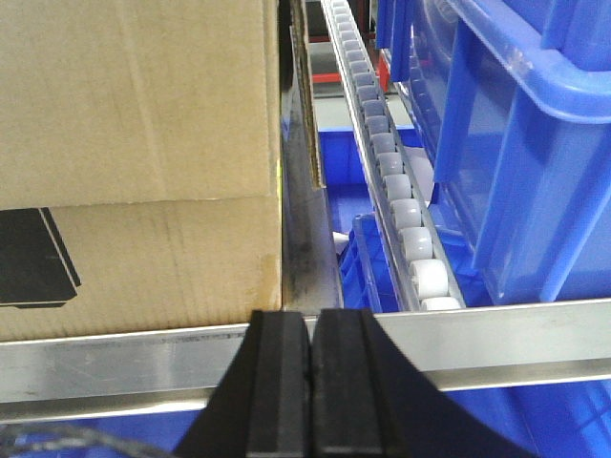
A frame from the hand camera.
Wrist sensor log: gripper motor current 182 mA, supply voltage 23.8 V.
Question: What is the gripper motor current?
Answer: 182 mA.

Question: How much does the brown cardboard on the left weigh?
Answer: The photo can't show that.

Question: If you measured from the camera, would the box at (134, 162) or the rail at (496, 339) be closer?
Answer: The box.

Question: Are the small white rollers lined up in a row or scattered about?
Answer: They are lined up in a row along a metal strip.

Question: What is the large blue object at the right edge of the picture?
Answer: It looks like a blue plastic bin with a thick rim.

